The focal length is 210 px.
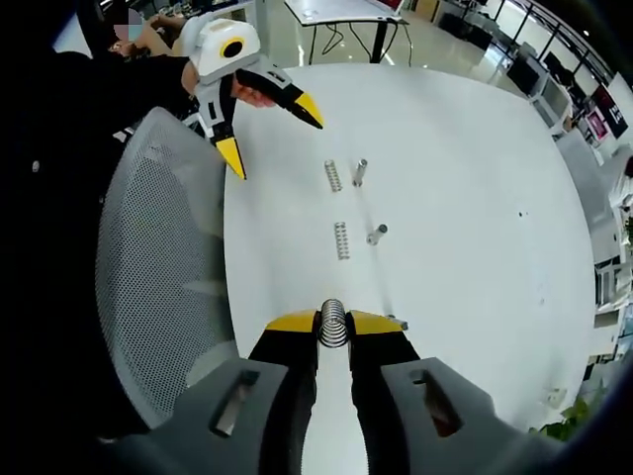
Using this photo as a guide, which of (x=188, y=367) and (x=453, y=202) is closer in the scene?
(x=188, y=367)

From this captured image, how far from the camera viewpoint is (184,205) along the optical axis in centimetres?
26.2

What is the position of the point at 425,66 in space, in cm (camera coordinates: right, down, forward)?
(106.7, -170.3, 154.6)

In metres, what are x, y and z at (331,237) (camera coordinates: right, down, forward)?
(0.010, 0.014, 0.302)

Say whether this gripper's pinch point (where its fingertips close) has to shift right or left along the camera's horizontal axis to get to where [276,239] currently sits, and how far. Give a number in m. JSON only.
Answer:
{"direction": "left", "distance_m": 0.074}

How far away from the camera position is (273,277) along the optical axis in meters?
0.280

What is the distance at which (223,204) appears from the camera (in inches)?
13.59

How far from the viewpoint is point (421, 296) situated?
0.273m

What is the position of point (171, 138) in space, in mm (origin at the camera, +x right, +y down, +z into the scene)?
(-231, -134, 232)

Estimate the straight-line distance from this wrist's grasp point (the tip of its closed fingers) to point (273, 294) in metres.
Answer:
0.166

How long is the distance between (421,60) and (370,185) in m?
2.301

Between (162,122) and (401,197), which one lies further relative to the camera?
(401,197)

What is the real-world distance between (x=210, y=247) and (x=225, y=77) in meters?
0.252

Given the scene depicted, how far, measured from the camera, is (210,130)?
0.593 ft

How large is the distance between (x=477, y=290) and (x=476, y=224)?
0.122 m

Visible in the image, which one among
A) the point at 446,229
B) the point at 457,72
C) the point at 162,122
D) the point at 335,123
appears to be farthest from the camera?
the point at 457,72

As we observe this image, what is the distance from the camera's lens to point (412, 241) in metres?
0.302

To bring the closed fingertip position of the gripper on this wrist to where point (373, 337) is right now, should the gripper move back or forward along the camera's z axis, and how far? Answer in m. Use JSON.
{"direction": "back", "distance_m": 0.046}

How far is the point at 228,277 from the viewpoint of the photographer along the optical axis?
10.93 inches

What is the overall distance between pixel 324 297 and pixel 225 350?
0.562 feet

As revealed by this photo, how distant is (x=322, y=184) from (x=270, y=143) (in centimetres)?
13.4

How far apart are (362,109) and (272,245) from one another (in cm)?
33.8

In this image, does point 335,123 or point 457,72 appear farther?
point 457,72

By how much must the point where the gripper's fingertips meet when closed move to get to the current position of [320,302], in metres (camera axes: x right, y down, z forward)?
(-0.010, 0.038, 0.144)

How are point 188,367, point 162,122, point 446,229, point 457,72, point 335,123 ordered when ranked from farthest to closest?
point 457,72
point 335,123
point 446,229
point 162,122
point 188,367

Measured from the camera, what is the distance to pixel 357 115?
1.282 feet

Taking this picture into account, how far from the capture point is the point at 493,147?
394 millimetres
